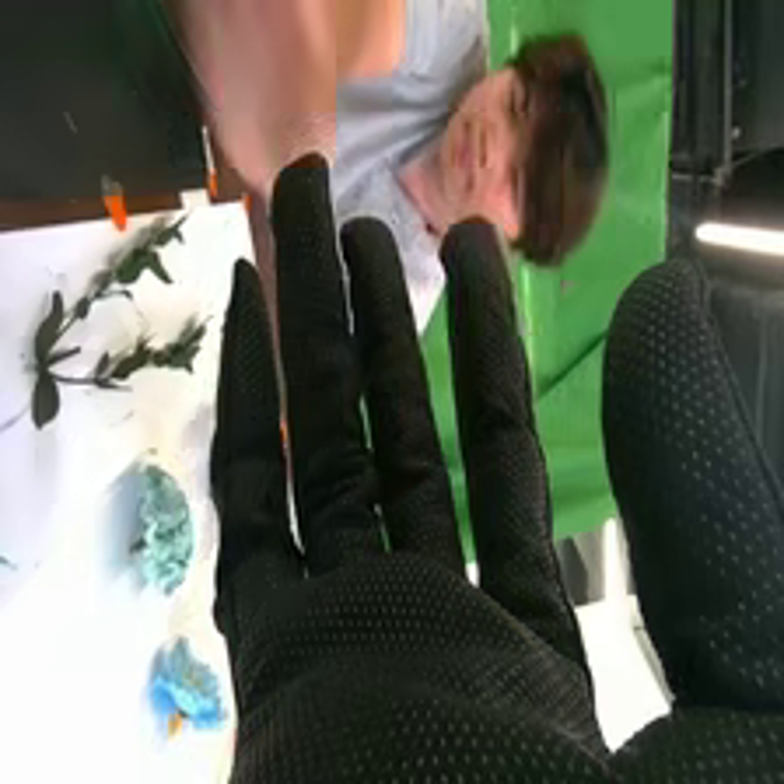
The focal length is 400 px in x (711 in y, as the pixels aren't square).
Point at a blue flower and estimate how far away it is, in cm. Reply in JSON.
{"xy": [166, 551], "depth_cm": 23.5}
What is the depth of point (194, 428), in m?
0.307
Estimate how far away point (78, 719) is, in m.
0.194
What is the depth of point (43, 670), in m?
0.179
